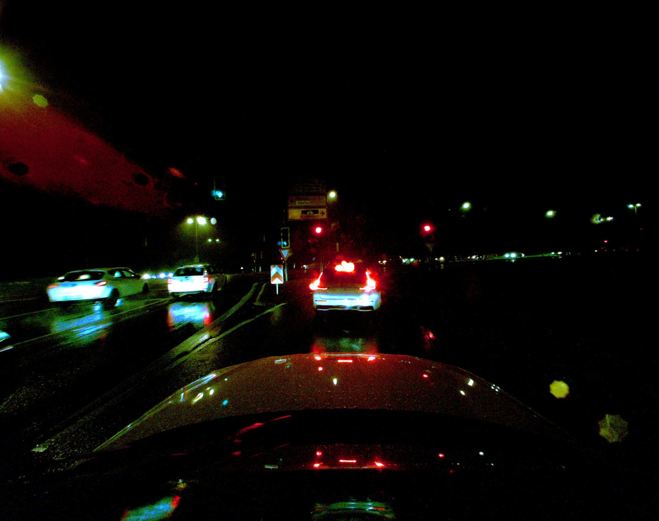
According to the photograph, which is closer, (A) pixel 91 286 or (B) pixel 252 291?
(A) pixel 91 286

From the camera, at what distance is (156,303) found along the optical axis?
9346 millimetres

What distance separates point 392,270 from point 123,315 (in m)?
22.3

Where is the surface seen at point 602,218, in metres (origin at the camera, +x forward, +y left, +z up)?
(23.80, -25.94, 3.83)

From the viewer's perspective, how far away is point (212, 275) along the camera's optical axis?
37.0 feet

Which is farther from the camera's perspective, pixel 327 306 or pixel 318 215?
pixel 318 215

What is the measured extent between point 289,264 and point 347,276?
14.0ft

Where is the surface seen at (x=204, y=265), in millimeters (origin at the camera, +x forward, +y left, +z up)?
(11041, 5792, -298)

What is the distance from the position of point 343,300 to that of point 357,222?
157ft

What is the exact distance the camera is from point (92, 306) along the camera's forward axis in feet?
22.7

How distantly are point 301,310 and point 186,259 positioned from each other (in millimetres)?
5889

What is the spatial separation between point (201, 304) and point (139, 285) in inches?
138

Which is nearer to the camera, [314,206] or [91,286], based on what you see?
[91,286]

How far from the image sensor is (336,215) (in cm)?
1568

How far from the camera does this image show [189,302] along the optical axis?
9528 mm

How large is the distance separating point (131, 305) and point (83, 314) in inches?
41.7

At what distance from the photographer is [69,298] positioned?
8200 millimetres

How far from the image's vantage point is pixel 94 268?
9377mm

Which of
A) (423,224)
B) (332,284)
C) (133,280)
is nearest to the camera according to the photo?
(332,284)

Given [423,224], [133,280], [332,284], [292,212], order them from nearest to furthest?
[332,284]
[133,280]
[292,212]
[423,224]

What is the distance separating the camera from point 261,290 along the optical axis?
12.0 meters

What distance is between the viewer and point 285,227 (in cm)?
1586

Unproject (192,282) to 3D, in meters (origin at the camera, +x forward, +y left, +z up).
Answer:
(10.12, 5.80, -0.94)
